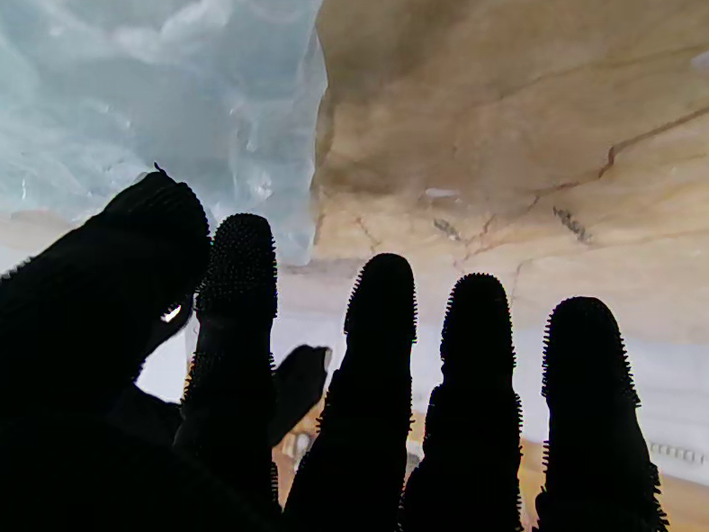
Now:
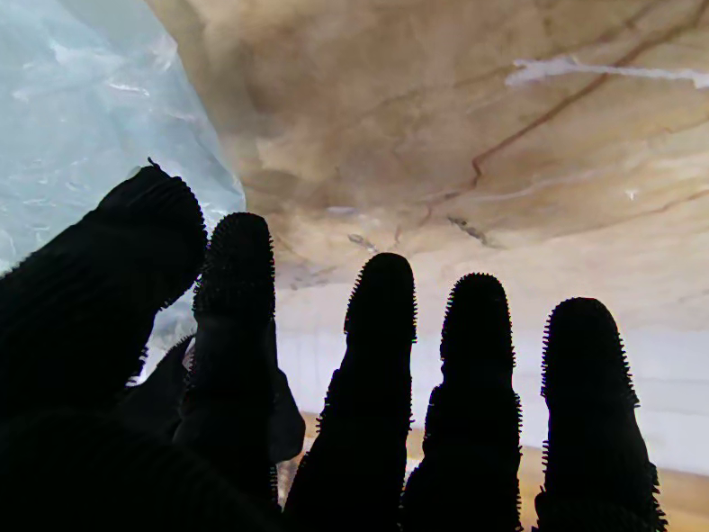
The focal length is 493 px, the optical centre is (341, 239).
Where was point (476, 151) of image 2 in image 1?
[620, 138]
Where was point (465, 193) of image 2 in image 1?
[584, 184]
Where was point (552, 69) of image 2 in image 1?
out of view
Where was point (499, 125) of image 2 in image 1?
[660, 110]
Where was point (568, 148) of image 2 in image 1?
out of view
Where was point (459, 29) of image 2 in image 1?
out of view
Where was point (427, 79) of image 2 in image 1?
[601, 53]
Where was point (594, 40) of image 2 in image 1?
out of view
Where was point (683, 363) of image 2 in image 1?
out of view
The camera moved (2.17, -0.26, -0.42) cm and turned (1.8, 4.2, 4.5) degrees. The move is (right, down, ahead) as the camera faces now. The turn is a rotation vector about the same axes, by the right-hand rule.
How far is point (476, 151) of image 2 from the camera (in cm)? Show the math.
Match in image 1: (620, 138)
Lens distortion: small
With the camera's turn undone = (620, 138) rotated by (-1.8, -4.2, -4.5) degrees = (565, 138)
Parallax in x = 565 − 476 = 89 px
Pixels from centre = 565 − 341 = 224 px
Depth = (focal length × move right − pixels from centre × move ahead) ÷ parallax = (493 × 2.17 − 224 × (-0.42)) ÷ 89 = (1069.81 − (-94.08)) ÷ 89 = 1163.89 ÷ 89 = 13.1 cm
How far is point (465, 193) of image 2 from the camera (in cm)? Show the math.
Match in image 1: (584, 184)
Lens distortion: small
With the camera's turn undone = (584, 184) rotated by (-1.8, -4.2, -4.5) degrees = (536, 184)
Parallax in x = 536 − 465 = 71 px
Pixels from centre = 536 − 341 = 195 px
Depth = (focal length × move right − pixels from centre × move ahead) ÷ parallax = (493 × 2.17 − 195 × (-0.42)) ÷ 71 = (1069.81 − (-81.9)) ÷ 71 = 1151.71 ÷ 71 = 16.2 cm
